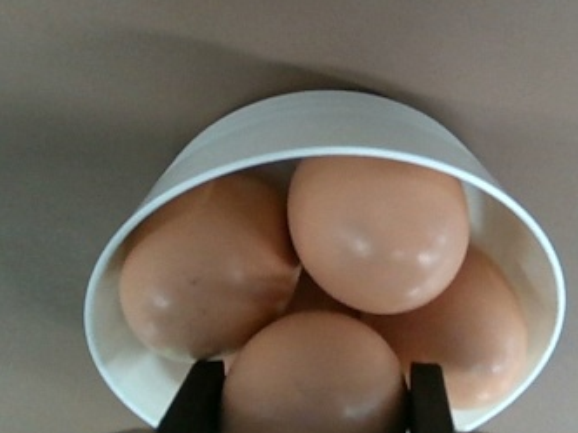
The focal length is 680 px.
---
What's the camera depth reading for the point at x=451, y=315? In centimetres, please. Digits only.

16.8

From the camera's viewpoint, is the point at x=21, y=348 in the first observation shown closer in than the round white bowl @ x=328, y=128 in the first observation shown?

no

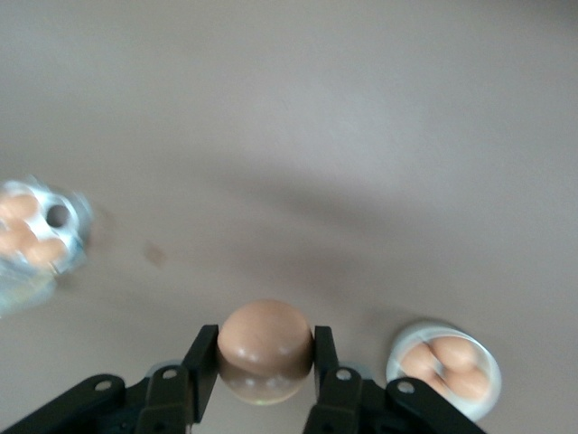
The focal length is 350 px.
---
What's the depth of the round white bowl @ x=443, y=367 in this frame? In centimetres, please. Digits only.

40.8

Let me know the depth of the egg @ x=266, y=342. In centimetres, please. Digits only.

13.3

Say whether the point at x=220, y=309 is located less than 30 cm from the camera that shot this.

no

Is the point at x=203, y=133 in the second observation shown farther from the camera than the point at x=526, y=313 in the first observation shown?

yes

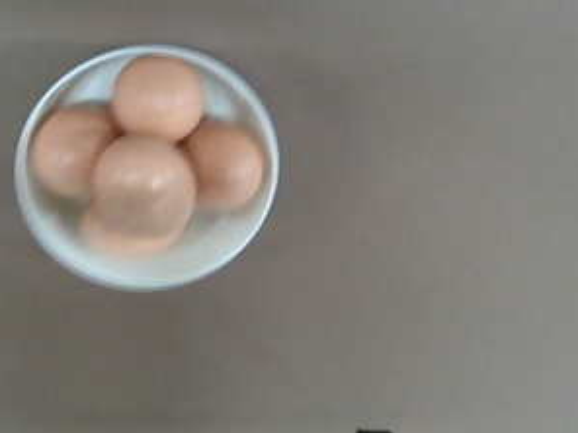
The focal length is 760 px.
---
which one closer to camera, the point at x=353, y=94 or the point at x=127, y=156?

point at x=127, y=156

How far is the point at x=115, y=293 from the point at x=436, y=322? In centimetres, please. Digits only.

19.1

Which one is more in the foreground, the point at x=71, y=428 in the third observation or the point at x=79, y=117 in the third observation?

point at x=79, y=117 in the third observation

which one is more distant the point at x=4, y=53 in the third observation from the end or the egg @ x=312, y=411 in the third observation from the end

point at x=4, y=53 in the third observation from the end

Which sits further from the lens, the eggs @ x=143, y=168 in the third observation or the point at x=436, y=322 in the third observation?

point at x=436, y=322 in the third observation

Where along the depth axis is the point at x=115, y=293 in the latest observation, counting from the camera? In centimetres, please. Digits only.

41.9

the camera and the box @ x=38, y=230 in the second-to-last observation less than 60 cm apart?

yes

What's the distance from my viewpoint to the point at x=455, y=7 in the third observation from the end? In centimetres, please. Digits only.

16.4

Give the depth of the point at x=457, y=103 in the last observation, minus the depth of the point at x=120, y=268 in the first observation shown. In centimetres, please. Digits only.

24.5

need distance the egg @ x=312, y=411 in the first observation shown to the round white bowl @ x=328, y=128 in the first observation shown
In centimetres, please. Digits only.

5.9

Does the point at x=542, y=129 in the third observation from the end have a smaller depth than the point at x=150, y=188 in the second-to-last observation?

yes

